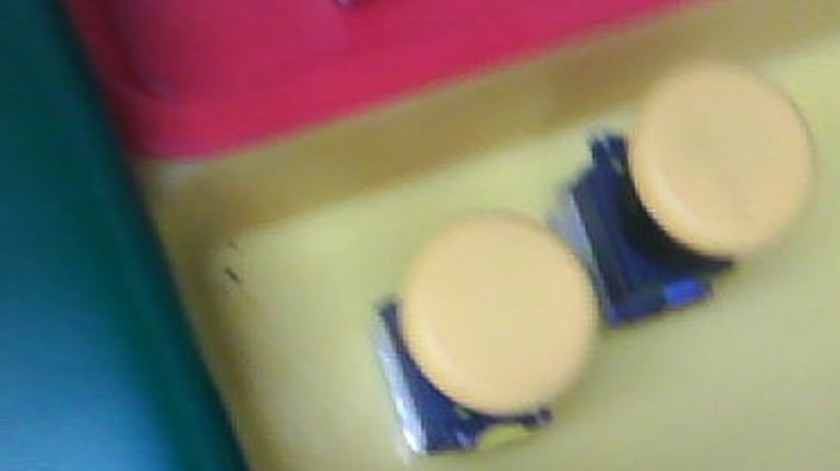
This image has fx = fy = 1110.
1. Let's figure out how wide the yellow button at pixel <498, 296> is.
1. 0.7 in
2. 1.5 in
2
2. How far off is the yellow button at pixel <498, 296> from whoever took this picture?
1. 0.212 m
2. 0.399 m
1
